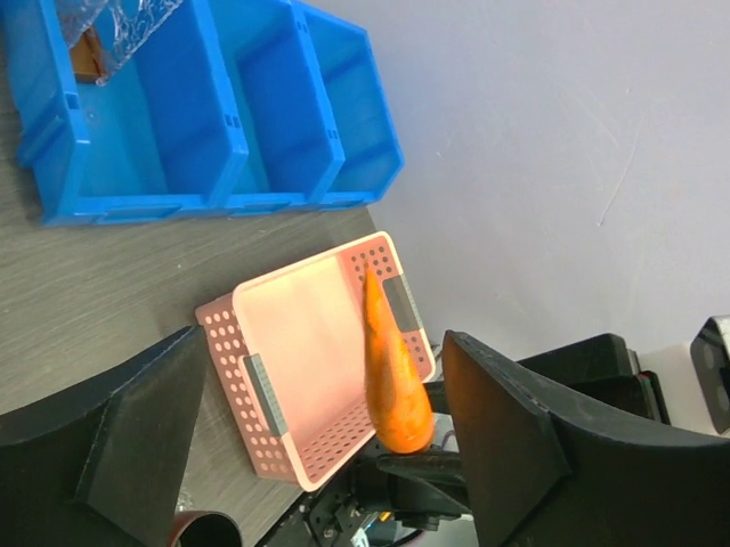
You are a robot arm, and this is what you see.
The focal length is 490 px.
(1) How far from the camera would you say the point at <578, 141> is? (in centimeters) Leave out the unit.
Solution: 66.3
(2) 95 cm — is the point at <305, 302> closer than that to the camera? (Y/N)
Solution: Y.
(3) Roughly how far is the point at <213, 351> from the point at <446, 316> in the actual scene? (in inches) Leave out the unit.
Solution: 17.9
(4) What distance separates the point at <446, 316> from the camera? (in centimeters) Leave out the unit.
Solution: 84.5
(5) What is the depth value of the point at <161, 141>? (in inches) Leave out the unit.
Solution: 19.7
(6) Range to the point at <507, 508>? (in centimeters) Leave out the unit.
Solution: 9.2
